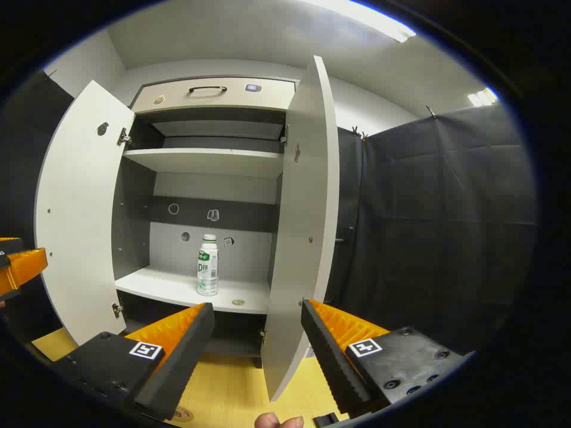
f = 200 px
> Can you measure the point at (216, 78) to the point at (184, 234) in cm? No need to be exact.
68 cm
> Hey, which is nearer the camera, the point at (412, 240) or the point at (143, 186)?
the point at (143, 186)
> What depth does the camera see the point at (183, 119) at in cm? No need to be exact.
49 cm
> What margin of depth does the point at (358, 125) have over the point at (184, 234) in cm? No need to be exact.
78 cm
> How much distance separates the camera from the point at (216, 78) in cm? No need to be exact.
44 cm
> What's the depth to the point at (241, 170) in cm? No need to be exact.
63 cm
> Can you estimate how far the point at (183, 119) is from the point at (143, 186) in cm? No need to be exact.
31 cm
